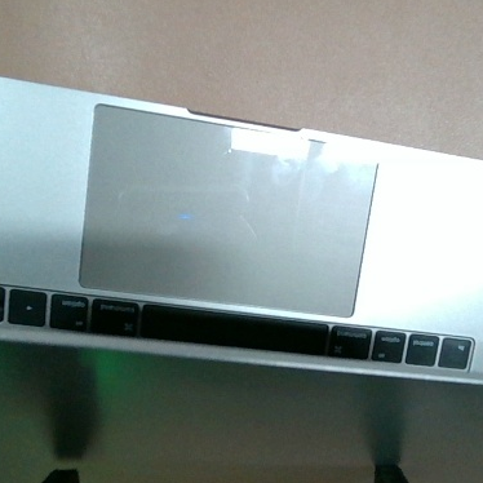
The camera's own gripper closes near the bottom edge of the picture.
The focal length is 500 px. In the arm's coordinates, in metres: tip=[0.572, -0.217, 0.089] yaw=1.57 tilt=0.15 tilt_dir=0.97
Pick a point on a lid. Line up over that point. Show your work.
Lid: pixel (231, 428)
Going straight down, the gripper lands at: (229, 478)
Gap right in the image: about -0.001 m
Gap up in the image: about 0.035 m
Image right, in the arm's axes = (cos(yaw), sin(yaw)) = (cos(1.57), sin(1.57)) = (0.001, 1.000)
Image up, in the arm's axes = (-sin(yaw), cos(yaw)) = (-1.000, 0.001)
Move = gap right * image right + gap up * image up = -0.001 * (0.001, 1.000) + 0.035 * (-1.000, 0.001) = (-0.035, -0.001) m
New position = tip + move = (0.572, -0.217) + (-0.035, -0.001) = (0.537, -0.218) m
Length of the move = sqrt((-0.035)^2 + (-0.001)^2) = 0.035 m
Already lined up (within 0.02 m)? 0.035 >= 0.02, so no
